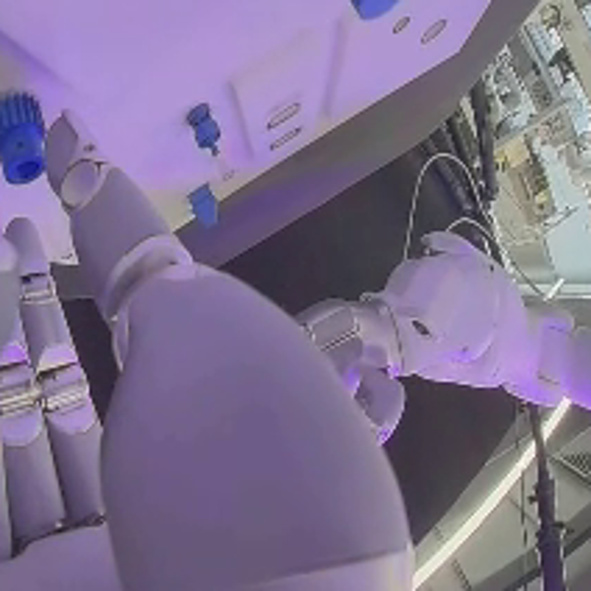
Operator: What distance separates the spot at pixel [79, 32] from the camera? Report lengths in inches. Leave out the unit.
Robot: 3.2
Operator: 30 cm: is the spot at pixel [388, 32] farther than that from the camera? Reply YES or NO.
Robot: NO.
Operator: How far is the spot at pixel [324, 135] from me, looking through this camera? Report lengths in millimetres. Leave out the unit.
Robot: 347
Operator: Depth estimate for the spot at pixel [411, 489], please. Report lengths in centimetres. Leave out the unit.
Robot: 131.4
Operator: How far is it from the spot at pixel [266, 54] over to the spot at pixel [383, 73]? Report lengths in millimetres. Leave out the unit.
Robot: 134
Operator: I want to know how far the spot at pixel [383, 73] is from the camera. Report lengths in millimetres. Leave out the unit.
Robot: 272
